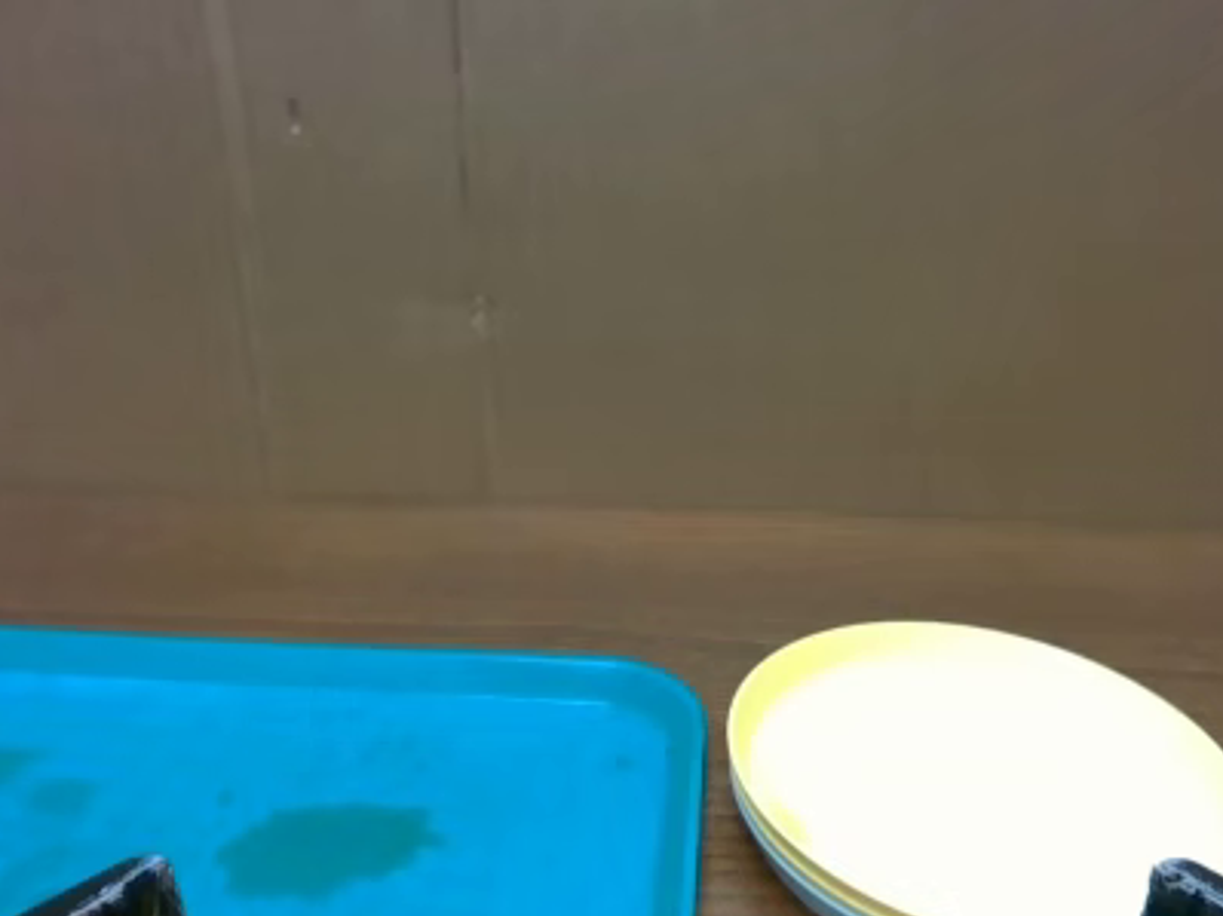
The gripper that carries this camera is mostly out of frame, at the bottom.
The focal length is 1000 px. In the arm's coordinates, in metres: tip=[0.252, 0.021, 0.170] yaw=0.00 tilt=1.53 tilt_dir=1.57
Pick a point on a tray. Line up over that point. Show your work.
Tray: at (415, 810)
Where the gripper would land: below the image
Error right in the image ≈ -0.093 m
Error up in the image ≈ 0.220 m
Image right, in the arm's axes = (cos(yaw), sin(yaw)) = (cos(0.00), sin(0.00)) = (1.000, 0.000)
Image up, in the arm's axes = (-sin(yaw), cos(yaw)) = (0.000, 1.000)
Move = error right × image right + error up × image up = -0.093 × (1.000, 0.000) + 0.220 × (0.000, 1.000) = (-0.093, 0.220) m
New position = tip + move = (0.252, 0.021) + (-0.093, 0.220) = (0.159, 0.241) m
Length of the move = √((-0.093)² + 0.220²) = 0.239 m
Lined up to begin with (within 0.02 m)? 0.239 ≥ 0.02, so no
